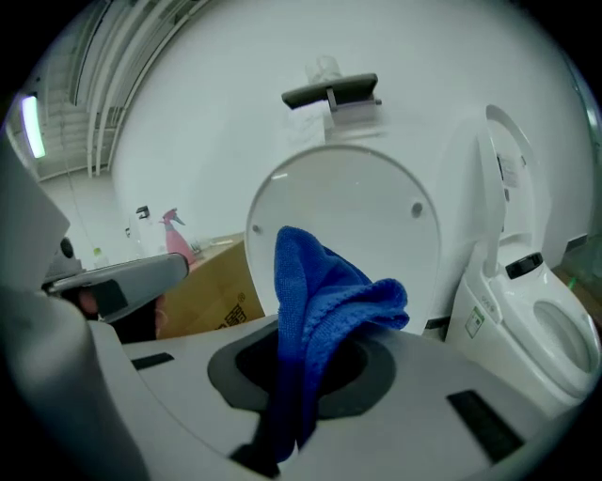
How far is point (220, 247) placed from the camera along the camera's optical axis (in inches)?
20.73

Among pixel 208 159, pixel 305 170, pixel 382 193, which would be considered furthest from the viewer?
pixel 208 159

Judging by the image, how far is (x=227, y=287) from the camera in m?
0.449

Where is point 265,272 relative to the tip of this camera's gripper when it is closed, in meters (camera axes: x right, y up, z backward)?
(-0.079, -0.014, -0.195)

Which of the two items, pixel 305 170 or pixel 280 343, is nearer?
pixel 280 343

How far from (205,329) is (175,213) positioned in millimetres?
425

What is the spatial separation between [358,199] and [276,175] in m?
0.149

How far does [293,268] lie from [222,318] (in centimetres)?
47.6

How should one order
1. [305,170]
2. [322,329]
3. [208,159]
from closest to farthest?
[322,329]
[305,170]
[208,159]

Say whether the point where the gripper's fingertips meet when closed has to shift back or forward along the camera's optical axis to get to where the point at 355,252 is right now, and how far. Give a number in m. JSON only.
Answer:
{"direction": "forward", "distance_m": 0.128}

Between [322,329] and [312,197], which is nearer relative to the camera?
[322,329]

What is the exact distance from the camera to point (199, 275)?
14.17 inches

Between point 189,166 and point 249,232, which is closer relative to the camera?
point 249,232

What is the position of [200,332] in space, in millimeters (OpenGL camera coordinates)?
(-307, -266, -322)

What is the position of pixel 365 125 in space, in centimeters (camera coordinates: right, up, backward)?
(21.0, 40.7, -38.7)

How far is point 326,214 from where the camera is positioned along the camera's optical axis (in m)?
0.234

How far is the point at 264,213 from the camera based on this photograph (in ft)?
0.871

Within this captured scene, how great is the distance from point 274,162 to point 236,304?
1.884ft

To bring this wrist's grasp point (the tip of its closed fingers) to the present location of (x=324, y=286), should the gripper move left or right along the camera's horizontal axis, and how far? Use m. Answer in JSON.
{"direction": "right", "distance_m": 0.021}

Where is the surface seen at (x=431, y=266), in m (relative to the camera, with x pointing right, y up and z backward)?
(0.207, -0.039, -0.185)

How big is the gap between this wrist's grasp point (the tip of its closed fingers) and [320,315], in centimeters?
3.8

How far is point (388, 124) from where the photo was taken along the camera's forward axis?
362 millimetres

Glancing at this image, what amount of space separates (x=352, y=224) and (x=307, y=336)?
0.190 m

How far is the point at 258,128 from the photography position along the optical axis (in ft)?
1.576

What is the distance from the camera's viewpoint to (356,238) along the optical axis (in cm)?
22.8

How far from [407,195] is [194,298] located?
21.41 inches

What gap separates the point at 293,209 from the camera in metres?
0.247
